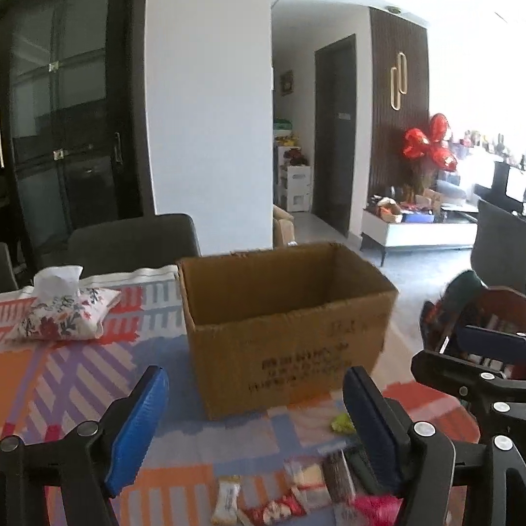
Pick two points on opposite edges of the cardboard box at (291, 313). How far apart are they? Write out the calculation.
Real size ≈ 20.2 cm
Opposite edges: (283, 248), (303, 400)
Apparent size = sqrt((303 - 283)^2 + (400 - 248)^2) = 153 px
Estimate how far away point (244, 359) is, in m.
0.288
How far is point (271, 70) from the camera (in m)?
1.115
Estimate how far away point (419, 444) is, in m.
0.065
